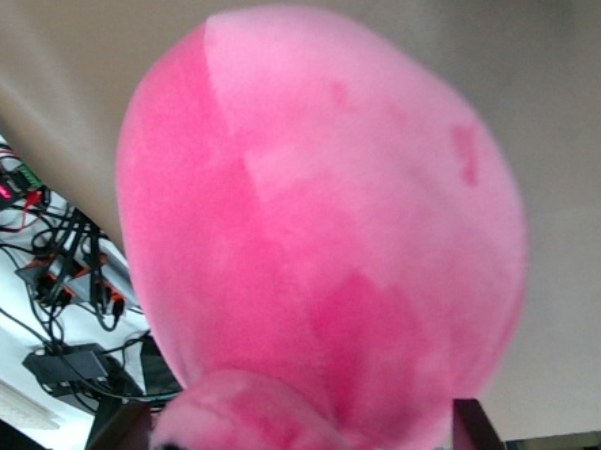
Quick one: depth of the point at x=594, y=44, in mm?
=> Roughly 445 millimetres from the viewpoint.
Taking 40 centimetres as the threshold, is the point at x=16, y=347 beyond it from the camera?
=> Yep
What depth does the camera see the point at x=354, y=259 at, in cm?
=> It's roughly 16.5 centimetres from the lens.
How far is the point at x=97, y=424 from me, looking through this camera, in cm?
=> It's roughly 102.0 centimetres from the lens.
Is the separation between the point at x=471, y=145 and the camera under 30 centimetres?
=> Yep
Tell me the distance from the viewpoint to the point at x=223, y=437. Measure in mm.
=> Maybe 131 millimetres.
